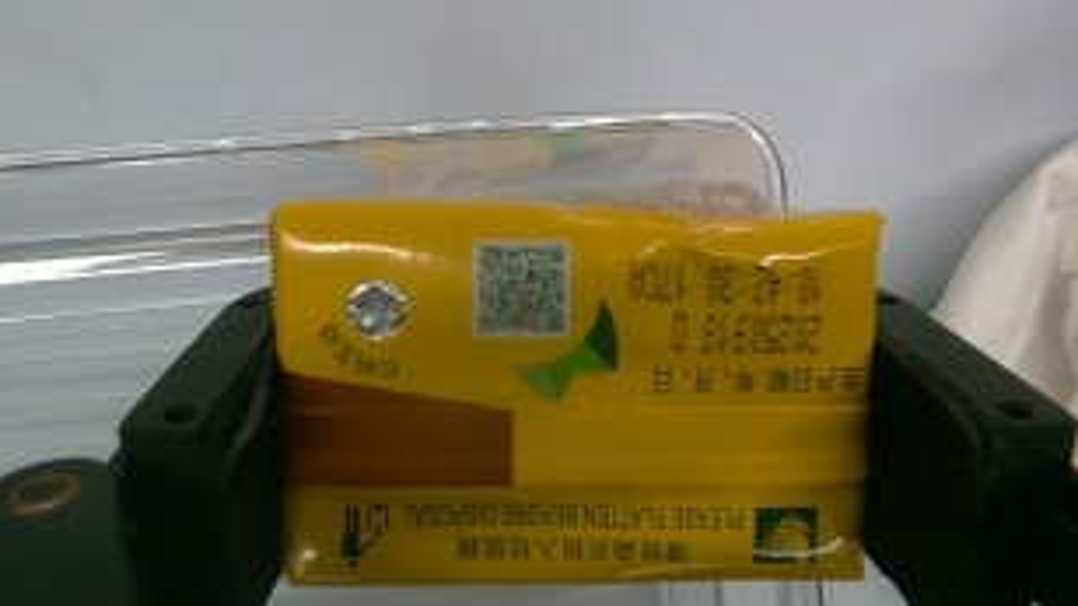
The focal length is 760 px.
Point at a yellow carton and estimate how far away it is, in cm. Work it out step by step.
Position in the image: (575, 373)
Opposite edges: (288, 392), (866, 392)
Apparent size = 866 - 288 = 578 px
Real size ~ 6.2 cm
Depth = focal length * real size / apparent size = 760 * 6.2 / 578 = 8.2 cm
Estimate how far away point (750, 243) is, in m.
0.077
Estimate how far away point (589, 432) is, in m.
0.080
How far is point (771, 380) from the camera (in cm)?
8.0
